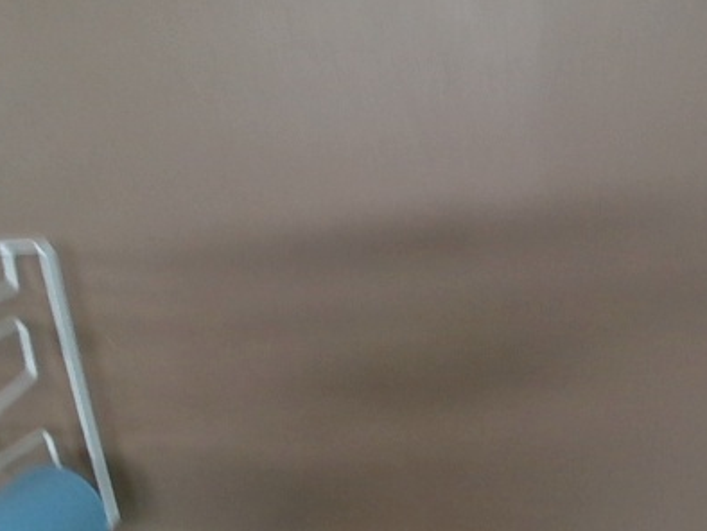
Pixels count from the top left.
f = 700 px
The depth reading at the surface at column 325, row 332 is 493 mm.
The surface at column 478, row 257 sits 467 mm from the camera.
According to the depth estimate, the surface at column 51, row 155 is 487 mm from the camera.
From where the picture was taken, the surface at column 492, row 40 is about 435 mm away.
